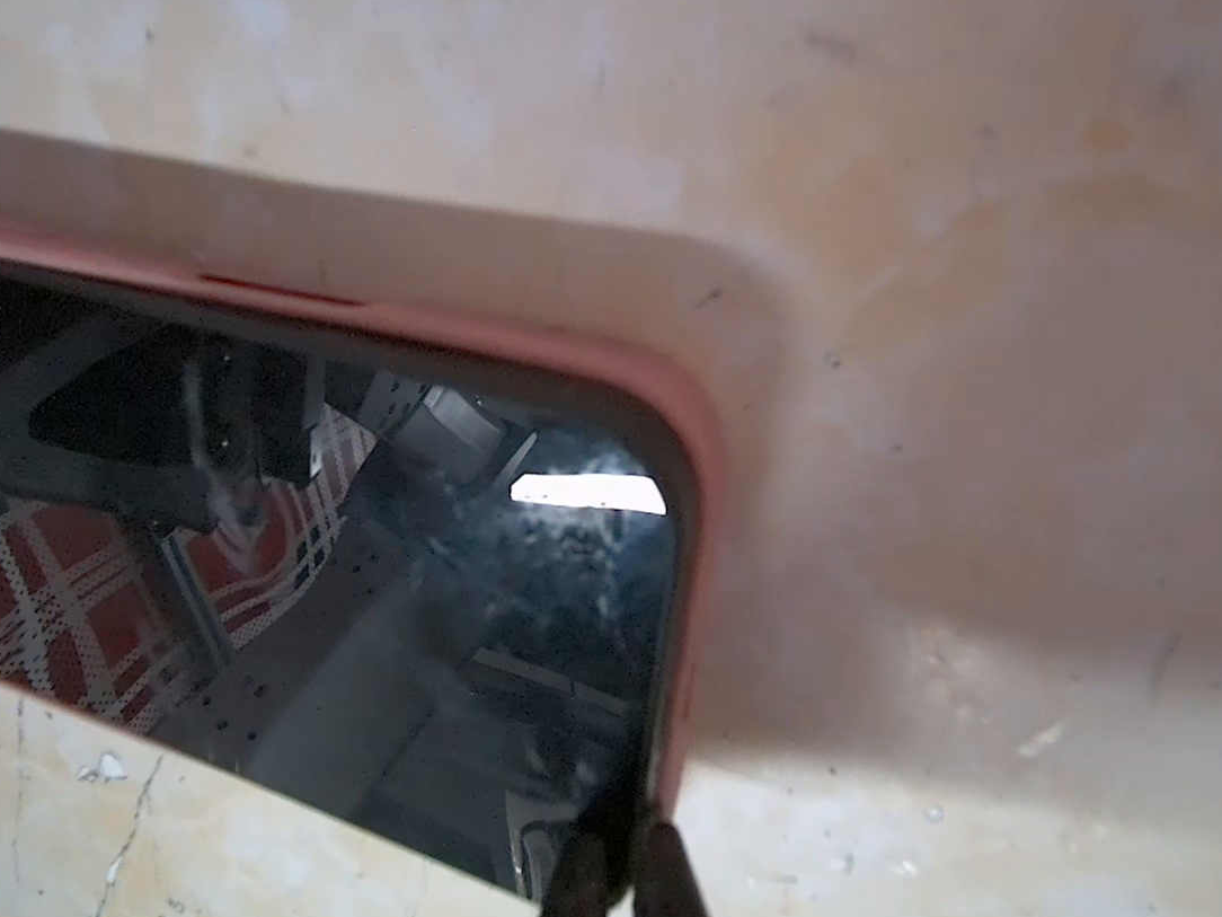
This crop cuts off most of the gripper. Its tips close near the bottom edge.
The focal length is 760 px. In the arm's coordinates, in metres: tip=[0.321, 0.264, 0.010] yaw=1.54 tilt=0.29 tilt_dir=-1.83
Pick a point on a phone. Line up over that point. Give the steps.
Phone: pixel (308, 532)
Where the gripper would land: (644, 786)
Error right in the picture ≈ -0.039 m
Error up in the picture ≈ 0.039 m
Picture right, in the arm's axes = (cos(yaw), sin(yaw)) = (cos(1.54), sin(1.54)) = (0.031, 1.000)
Picture up, in the arm's axes = (-sin(yaw), cos(yaw)) = (-1.000, 0.031)
Move = error right × picture right + error up × picture up = -0.039 × (0.031, 1.000) + 0.039 × (-1.000, 0.031) = (-0.040, -0.038) m
Goal = tip + move = (0.321, 0.264) + (-0.040, -0.038) = (0.281, 0.226) m
Distance to move = √((-0.040)² + (-0.038)²) = 0.055 m
Lined up before the move (within 0.02 m)? 0.055 ≥ 0.02, so no
